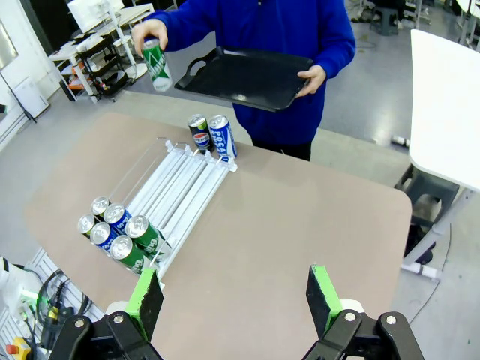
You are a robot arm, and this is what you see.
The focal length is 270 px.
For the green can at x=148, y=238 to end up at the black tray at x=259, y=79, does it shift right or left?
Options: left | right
right
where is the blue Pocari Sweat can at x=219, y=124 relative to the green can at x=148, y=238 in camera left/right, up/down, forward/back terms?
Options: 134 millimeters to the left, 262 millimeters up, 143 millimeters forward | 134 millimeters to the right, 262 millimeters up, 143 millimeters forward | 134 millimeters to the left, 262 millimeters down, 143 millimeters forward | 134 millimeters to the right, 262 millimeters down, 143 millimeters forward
134 millimeters to the right, 262 millimeters up, 143 millimeters forward
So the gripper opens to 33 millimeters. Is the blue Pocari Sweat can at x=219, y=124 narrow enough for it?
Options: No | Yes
No
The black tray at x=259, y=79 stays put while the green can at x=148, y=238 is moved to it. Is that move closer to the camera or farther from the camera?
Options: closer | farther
farther
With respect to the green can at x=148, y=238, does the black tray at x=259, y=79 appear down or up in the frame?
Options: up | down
up
